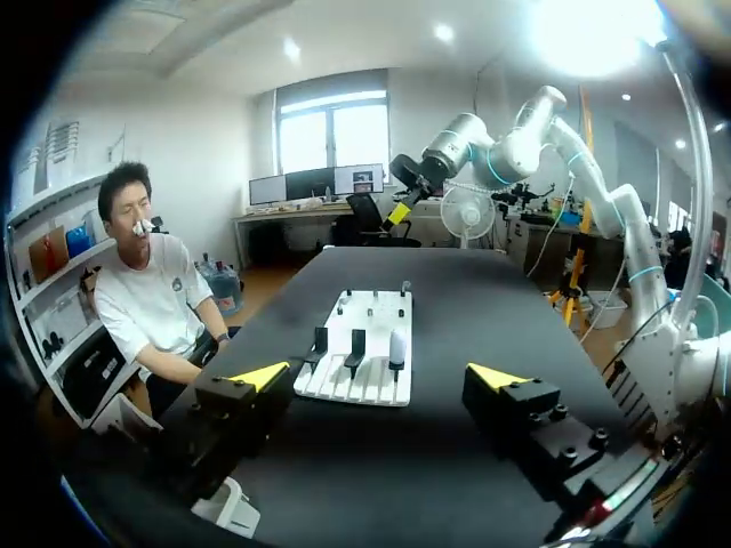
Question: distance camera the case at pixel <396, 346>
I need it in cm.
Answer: 30.1

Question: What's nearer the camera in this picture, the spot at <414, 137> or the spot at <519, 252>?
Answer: spot at <519, 252>

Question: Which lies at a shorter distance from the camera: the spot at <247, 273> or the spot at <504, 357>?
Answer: spot at <504, 357>

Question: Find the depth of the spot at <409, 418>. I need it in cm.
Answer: 25.2

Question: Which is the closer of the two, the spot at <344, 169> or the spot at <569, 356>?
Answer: spot at <569, 356>

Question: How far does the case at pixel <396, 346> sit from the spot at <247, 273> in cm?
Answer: 299.5

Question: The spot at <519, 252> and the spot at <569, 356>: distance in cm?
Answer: 150.3

